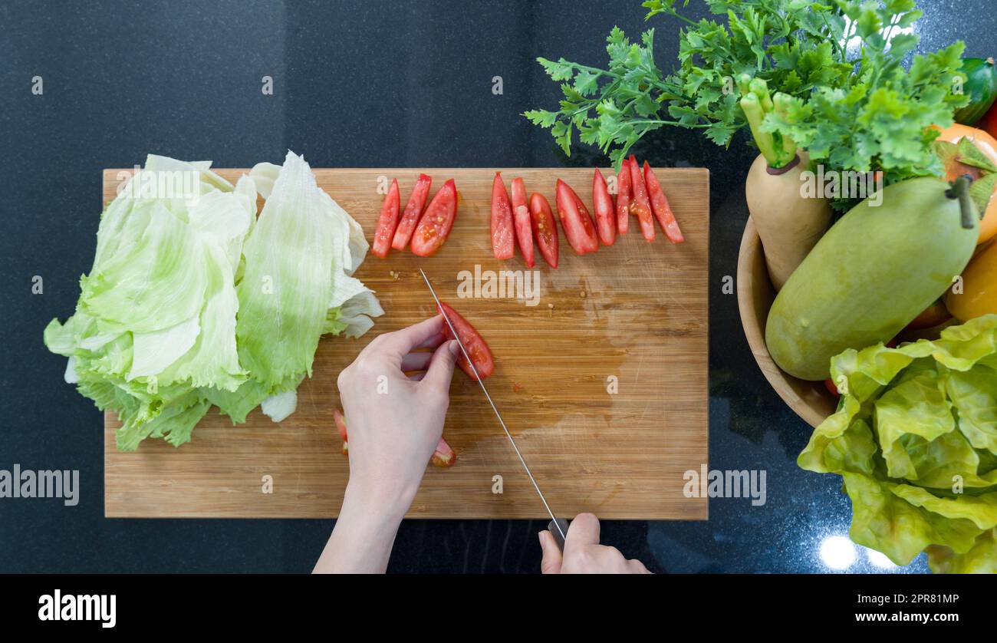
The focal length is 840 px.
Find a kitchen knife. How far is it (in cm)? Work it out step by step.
Position in the image: (554, 522)
Edges: (421, 268), (562, 549)
Size in pixels = sqrt((562 - 421)^2 + (549 - 268)^2) = 314 px
Real size ≈ 22.0 cm
Distance from the camera = focal length * real size / size in pixels = 840 * 22.0 / 314 = 58.9 cm
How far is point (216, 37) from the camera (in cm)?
64.9
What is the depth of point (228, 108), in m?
0.649
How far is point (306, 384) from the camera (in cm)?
59.5
